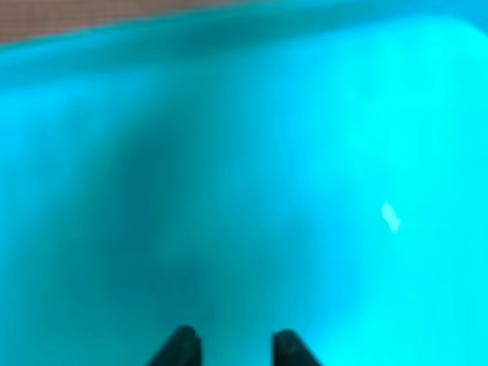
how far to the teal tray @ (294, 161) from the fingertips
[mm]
It measures 97 millimetres.
